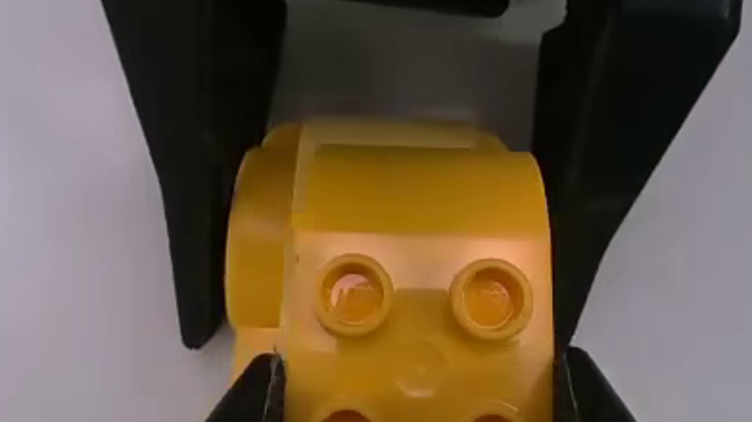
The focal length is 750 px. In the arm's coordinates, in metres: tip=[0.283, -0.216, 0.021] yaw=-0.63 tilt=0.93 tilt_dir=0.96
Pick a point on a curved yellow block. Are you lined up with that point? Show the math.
Curved yellow block: at (419, 323)
Spot straight below the gripper: (396, 399)
Error right in the image ≈ 0.003 m
Error up in the image ≈ 0.007 m
Image right, in the arm's axes = (cos(yaw), sin(yaw)) = (cos(-0.63), sin(-0.63)) = (0.808, -0.589)
Image up, in the arm's axes = (-sin(yaw), cos(yaw)) = (0.589, 0.808)
Move = error right * image right + error up * image up = 0.003 * (0.808, -0.589) + 0.007 * (0.589, 0.808) = (0.007, 0.004) m
Target = tip + move = (0.283, -0.216) + (0.007, 0.004) = (0.290, -0.212) m
Length of the move = sqrt(0.007^2 + 0.004^2) = 0.008 m
Lined up (within 0.02 m)? 0.008 < 0.02, so yes
